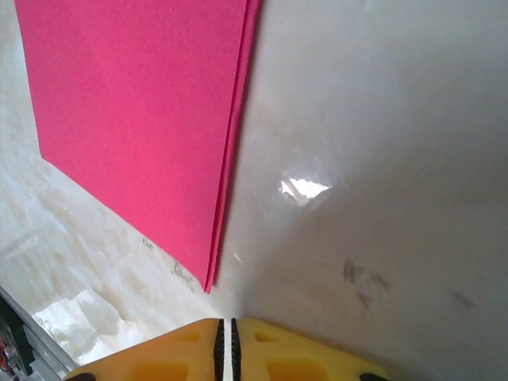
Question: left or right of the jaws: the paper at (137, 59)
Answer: Easy: left.

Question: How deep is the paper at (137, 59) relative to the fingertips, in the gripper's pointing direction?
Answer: The paper at (137, 59): 23 mm.

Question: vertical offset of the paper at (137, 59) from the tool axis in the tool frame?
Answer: Shift 65 mm up.

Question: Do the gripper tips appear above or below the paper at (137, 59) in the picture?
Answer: In the picture, the gripper tips are below the paper at (137, 59).

